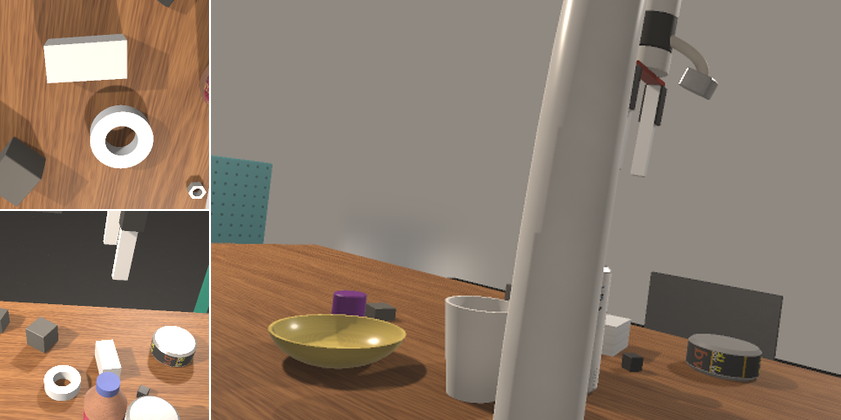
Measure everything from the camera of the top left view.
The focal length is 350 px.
distance from pixel <199, 176> to the nut near <197, 194> (mm): 20
the nut near <197, 194> vs the cube near <15, 172> nearer camera: cube
closest to lens, pixel <199, 176> or the block near <86, 58>: block near <86, 58>
lens-to-pixel <194, 185> distance (mm): 377
